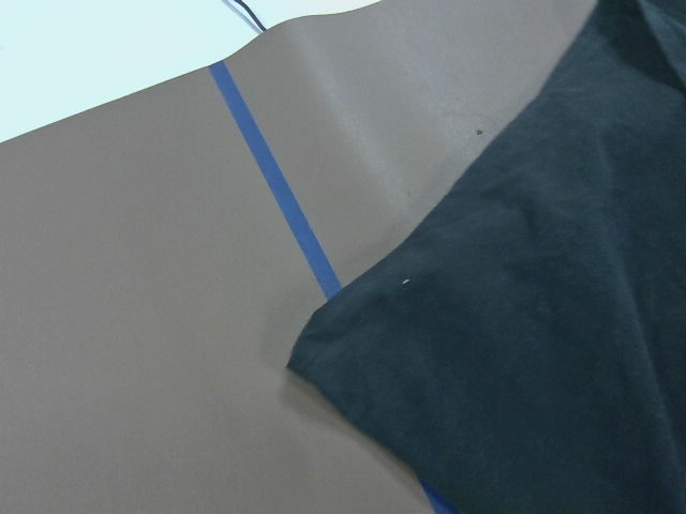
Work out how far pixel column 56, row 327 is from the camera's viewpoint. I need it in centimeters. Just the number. 25.1
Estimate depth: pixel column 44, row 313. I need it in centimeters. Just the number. 25.4
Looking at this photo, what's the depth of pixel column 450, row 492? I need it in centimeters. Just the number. 22.7
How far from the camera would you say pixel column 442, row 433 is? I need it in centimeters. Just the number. 23.4
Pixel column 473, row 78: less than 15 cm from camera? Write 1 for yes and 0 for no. 0
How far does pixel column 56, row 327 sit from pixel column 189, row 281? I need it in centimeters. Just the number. 6.9
